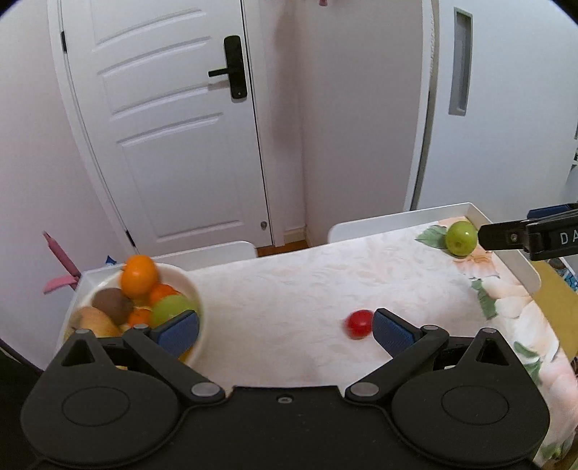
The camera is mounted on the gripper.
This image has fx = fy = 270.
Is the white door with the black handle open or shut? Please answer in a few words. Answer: It appears to be shut.
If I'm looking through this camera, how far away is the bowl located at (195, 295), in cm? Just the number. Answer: 30.7
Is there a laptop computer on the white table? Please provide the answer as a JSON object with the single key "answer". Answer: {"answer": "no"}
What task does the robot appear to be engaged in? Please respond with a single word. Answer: Sorting
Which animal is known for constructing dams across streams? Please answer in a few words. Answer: The beaver
